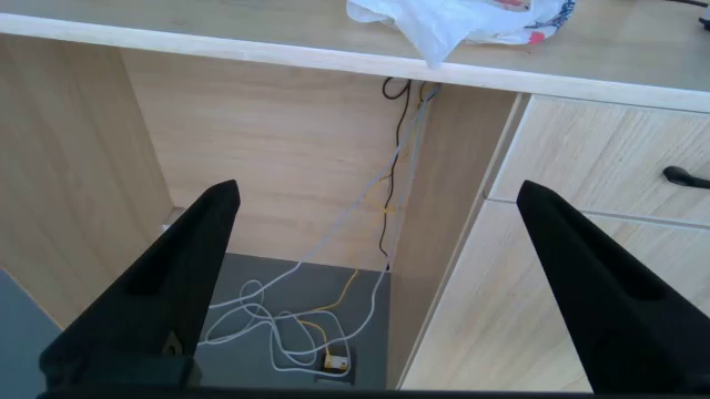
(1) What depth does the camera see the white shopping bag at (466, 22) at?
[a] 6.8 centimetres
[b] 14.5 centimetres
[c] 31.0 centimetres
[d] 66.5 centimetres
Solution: c
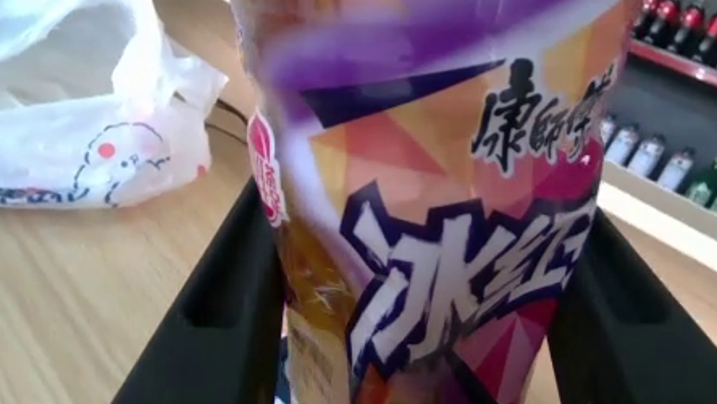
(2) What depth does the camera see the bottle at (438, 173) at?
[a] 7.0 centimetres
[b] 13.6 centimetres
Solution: a
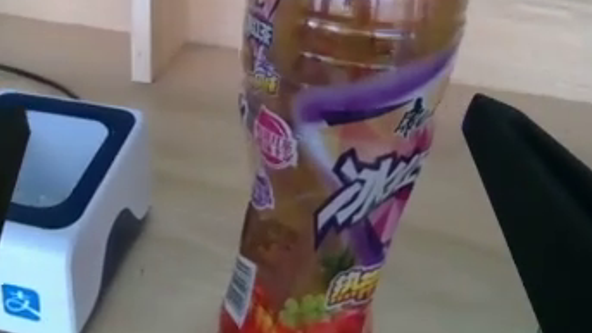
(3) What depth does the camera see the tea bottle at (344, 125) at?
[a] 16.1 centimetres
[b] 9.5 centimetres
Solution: a
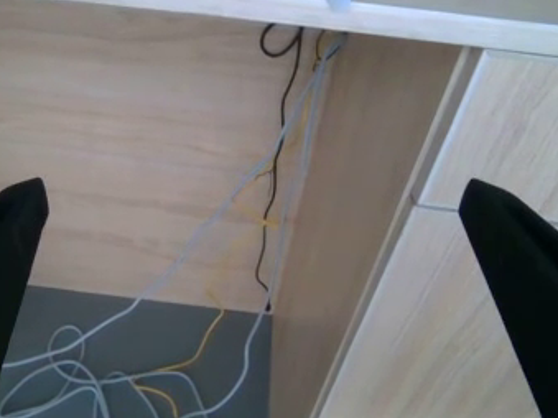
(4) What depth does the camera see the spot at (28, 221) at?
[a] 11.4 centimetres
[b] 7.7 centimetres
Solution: a
